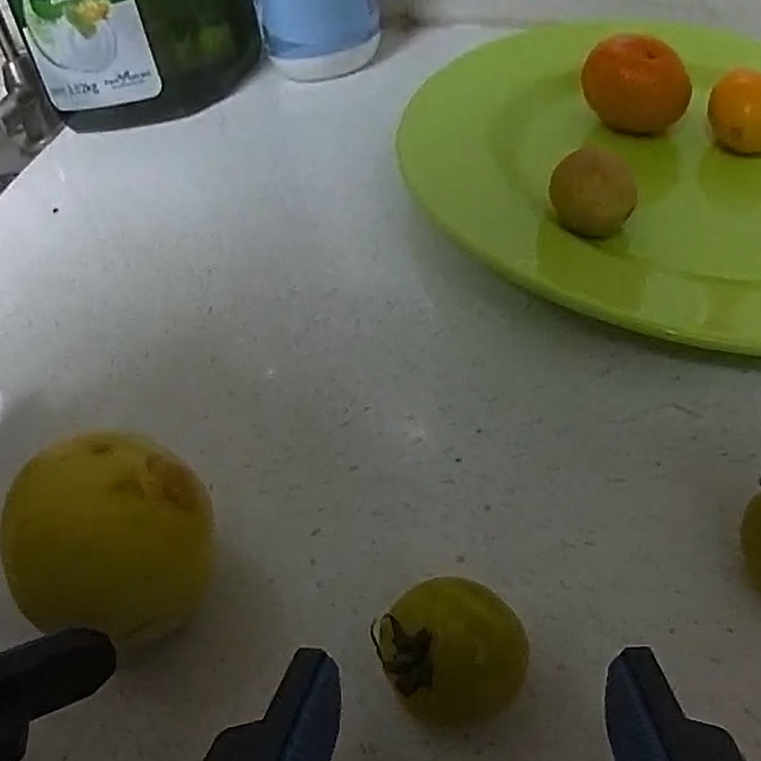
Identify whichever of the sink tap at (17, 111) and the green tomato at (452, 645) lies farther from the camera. sink tap
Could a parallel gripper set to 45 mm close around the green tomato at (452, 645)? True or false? True
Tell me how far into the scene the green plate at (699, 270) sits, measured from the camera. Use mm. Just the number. 200
